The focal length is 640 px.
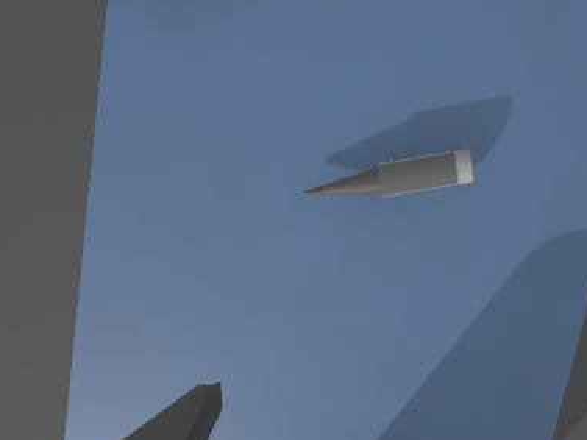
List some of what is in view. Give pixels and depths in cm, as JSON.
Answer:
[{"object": "marker", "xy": [405, 175], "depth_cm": 30.7}]

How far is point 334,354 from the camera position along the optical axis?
0.354m

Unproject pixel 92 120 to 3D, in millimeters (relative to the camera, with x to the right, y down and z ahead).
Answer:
(-102, -51, 339)

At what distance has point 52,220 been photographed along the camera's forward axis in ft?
1.167

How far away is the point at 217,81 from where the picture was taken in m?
0.325

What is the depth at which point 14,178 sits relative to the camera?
1.156ft

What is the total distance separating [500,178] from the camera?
318 mm

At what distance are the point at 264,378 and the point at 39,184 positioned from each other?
0.518ft

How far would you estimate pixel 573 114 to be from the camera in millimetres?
305

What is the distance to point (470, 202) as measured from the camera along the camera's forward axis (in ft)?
1.060

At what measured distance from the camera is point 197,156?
1.103ft

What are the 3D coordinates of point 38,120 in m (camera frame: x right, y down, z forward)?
(-0.130, -0.051, 0.343)
